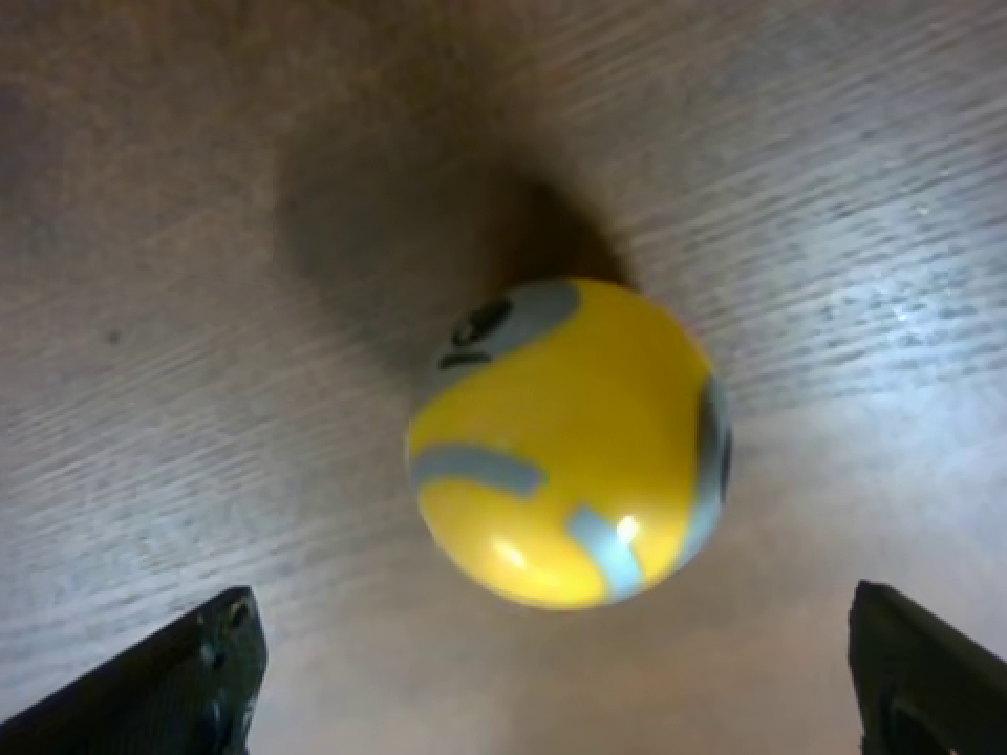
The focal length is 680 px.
The yellow ball is approximately 5.0 centimetres in width.
From the viewpoint of this photo, the yellow ball is 9.9 centimetres away.
